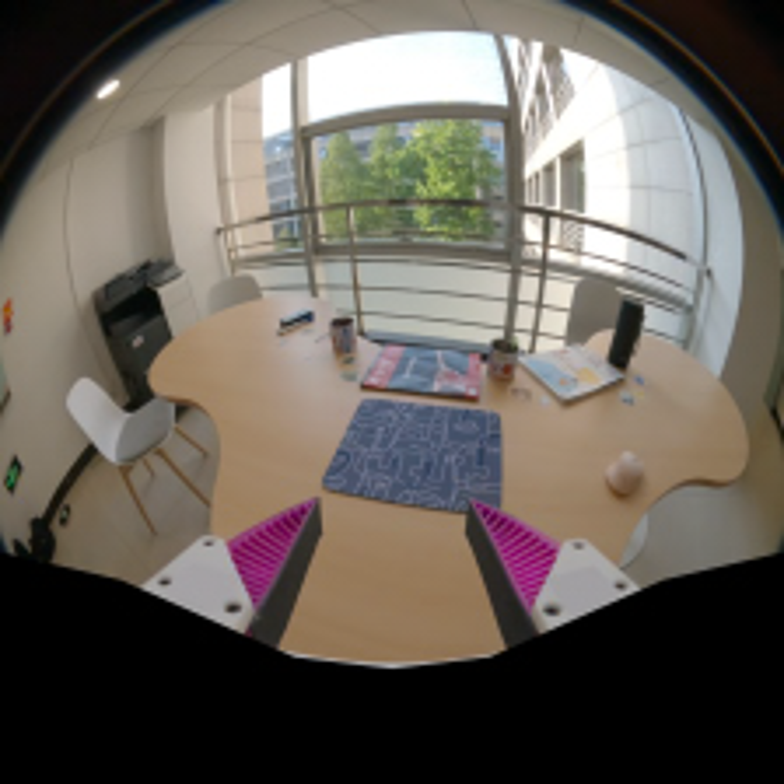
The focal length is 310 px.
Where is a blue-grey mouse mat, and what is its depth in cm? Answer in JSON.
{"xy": [414, 453], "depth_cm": 55.0}
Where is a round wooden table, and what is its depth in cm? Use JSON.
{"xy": [246, 414], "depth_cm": 67.0}
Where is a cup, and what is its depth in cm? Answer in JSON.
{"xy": [344, 341], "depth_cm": 85.0}
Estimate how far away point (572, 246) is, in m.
1.546
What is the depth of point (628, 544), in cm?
33.5
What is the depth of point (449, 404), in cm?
65.9
